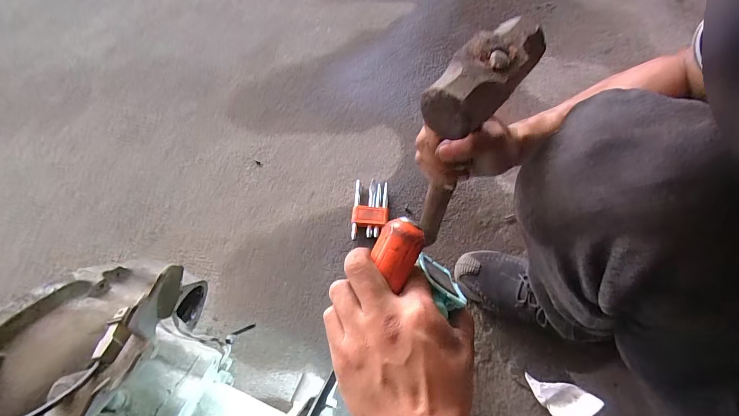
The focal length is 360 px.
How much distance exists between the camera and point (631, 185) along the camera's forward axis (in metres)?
0.204

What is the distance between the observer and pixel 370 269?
264 millimetres

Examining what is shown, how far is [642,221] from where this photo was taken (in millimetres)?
202

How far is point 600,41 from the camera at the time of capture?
1.024 meters

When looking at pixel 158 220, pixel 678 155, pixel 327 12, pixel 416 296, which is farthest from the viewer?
pixel 327 12

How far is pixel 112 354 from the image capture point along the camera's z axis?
0.303 m

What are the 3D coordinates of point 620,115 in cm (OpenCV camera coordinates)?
(15.9, -5.8, 22.5)

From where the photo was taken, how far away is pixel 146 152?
28.22 inches

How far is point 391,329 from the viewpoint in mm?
246

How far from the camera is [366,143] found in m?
0.764

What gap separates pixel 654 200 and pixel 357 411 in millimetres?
227

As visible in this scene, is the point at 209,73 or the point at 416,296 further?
the point at 209,73

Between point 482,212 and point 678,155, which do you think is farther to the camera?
point 482,212

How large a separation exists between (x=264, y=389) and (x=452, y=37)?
92.5 cm

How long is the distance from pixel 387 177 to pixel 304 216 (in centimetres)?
18.5

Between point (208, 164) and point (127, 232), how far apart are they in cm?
18.9

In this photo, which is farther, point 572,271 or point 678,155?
point 572,271

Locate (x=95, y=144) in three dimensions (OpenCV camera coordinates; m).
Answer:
(-0.554, -0.128, 0.720)

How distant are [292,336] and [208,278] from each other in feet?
0.574

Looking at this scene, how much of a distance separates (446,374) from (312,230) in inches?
17.53

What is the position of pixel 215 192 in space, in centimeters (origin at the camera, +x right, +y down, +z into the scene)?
(-29.6, -3.0, 68.4)

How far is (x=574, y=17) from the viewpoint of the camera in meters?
1.080

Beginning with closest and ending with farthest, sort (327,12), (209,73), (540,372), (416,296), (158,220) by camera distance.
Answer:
(416,296) < (540,372) < (158,220) < (209,73) < (327,12)
